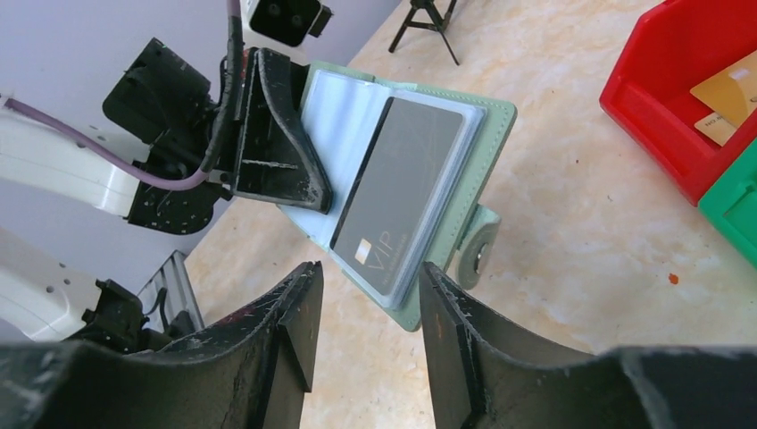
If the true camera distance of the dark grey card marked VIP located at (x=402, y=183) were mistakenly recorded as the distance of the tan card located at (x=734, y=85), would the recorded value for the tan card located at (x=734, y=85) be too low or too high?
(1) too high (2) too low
2

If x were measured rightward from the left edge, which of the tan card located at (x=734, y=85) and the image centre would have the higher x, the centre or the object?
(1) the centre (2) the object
2

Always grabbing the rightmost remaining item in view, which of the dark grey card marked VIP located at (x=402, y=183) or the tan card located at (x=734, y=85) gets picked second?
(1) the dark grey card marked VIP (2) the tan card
1

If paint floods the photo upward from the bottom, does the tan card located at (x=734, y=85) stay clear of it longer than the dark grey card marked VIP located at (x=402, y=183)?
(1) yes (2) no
1

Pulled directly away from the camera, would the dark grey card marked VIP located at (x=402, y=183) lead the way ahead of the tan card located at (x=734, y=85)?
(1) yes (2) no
2

